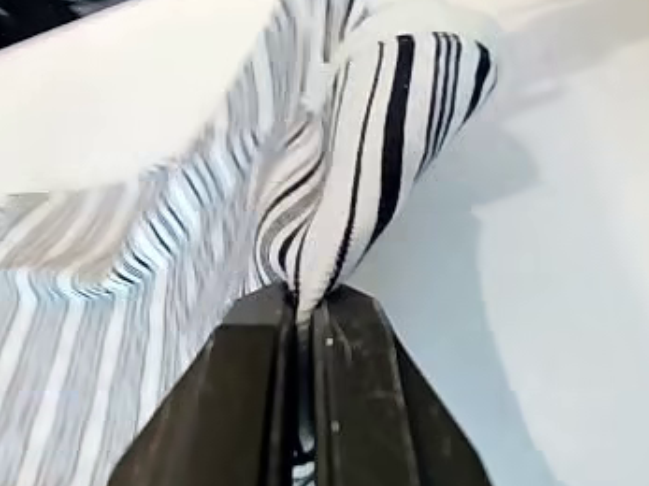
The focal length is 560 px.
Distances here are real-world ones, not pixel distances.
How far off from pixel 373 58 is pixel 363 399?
70 millimetres

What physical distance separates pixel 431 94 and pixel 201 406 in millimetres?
71

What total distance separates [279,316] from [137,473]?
0.094 ft

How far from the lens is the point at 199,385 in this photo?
6.7cm

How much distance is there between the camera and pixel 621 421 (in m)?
0.21

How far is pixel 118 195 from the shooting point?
413mm

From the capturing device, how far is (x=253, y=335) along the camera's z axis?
2.95 inches

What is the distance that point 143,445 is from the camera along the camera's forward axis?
0.202 ft

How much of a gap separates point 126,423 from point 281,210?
0.598ft

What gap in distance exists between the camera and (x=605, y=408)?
8.46 inches

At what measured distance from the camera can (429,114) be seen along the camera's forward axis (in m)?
0.10

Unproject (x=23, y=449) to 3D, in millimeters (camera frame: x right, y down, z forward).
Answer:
(-143, 99, 265)

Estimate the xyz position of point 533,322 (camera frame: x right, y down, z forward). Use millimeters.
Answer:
(92, 35, 248)

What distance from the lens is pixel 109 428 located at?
0.25 m

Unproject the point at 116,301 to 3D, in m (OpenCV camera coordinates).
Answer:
(-0.116, 0.033, 0.315)

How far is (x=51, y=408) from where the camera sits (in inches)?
10.85
